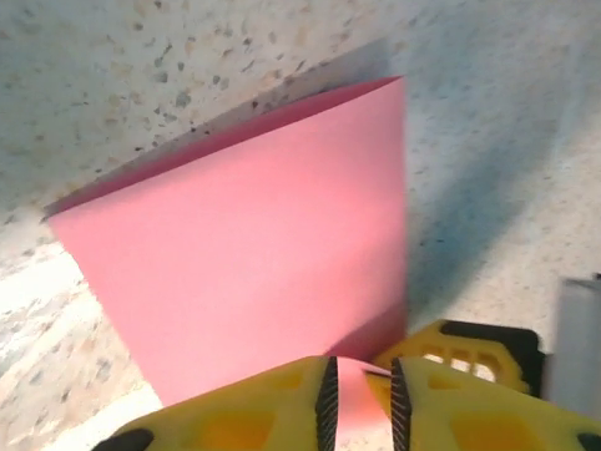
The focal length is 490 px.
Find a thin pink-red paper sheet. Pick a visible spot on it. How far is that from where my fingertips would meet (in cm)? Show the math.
Where the fingertips would meet: at (364, 379), depth: about 9.3 cm
Thin pink-red paper sheet: at (246, 254), depth: about 14.0 cm
Forward = object depth - fingertip depth = 14.0 - 9.3 = 4.7 cm
Right of the fingertips: about -3.3 cm
Down from the fingertips: about -1.9 cm
Straight-line distance = sqrt(forward^2 + right^2 + down^2) = sqrt(4.7^2 + (-3.3)^2 + (-1.9)^2) = 6.0 cm
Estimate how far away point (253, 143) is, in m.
0.127
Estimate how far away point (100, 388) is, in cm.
12.4
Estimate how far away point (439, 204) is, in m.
0.198
